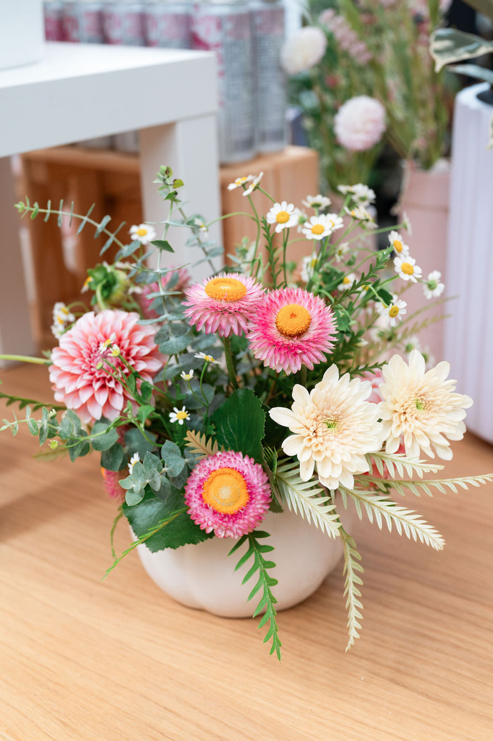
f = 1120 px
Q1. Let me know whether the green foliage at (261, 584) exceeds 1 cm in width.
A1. yes

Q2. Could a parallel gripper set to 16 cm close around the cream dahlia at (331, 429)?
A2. yes

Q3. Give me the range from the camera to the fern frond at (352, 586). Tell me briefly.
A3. The camera is 77.3 cm from the fern frond at (352, 586).

